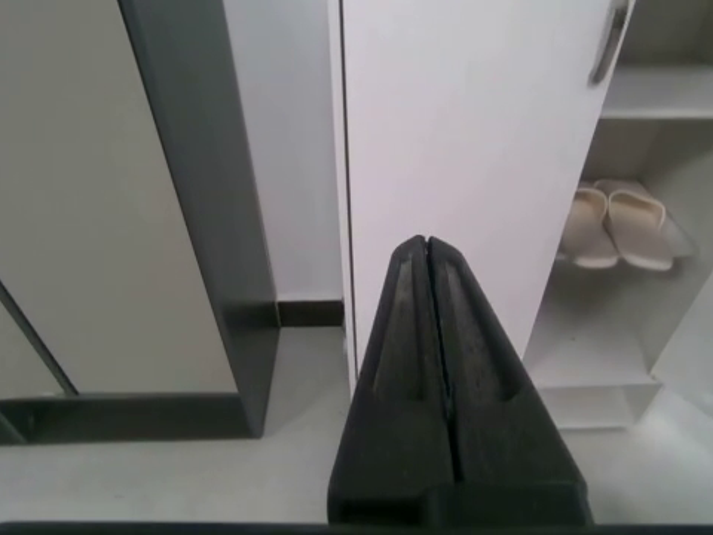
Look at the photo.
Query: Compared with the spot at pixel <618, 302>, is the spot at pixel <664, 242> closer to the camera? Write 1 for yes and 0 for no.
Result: 1
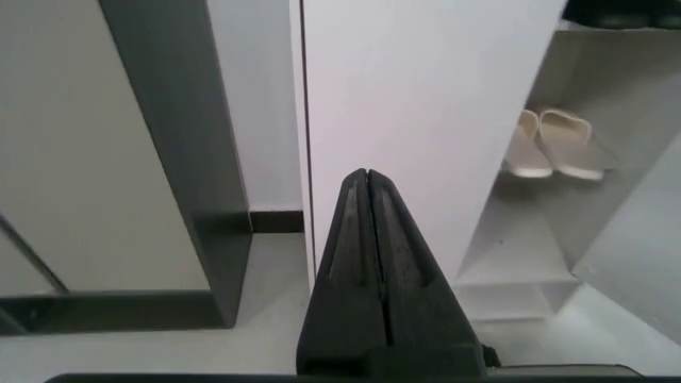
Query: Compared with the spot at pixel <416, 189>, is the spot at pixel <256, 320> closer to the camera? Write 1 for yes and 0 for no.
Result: 0
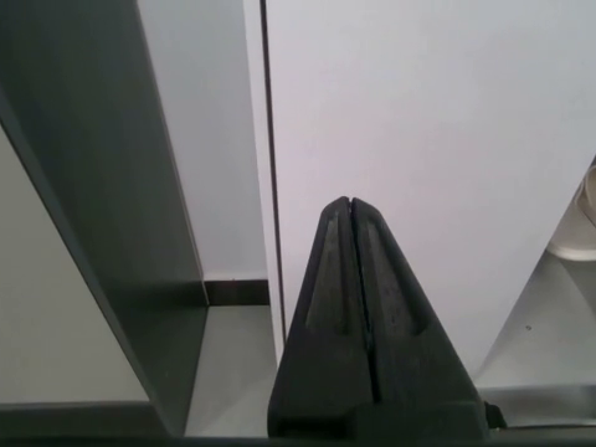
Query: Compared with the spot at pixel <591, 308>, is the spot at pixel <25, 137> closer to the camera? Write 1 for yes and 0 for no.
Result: 1
